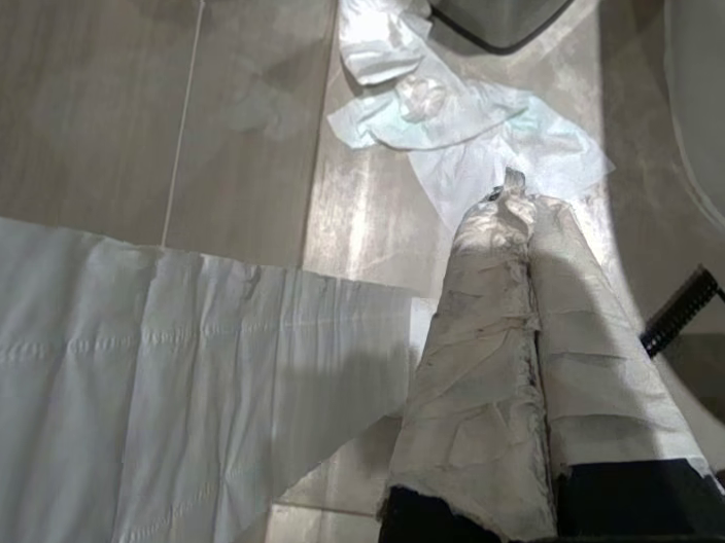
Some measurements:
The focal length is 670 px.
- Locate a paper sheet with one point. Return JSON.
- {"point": [0, 365]}
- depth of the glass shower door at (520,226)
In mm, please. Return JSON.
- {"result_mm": null}
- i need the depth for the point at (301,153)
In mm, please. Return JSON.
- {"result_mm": 628}
